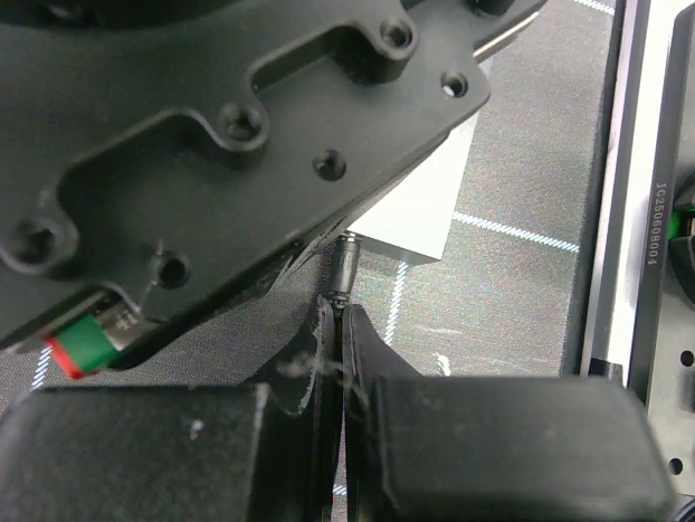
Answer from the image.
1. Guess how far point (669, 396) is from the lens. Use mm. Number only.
165
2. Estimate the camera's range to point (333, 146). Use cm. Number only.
5.2
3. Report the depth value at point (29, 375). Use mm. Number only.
136
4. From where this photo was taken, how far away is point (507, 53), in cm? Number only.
17.5
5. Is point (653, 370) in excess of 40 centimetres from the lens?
No.
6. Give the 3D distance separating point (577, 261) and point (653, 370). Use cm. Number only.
4.9
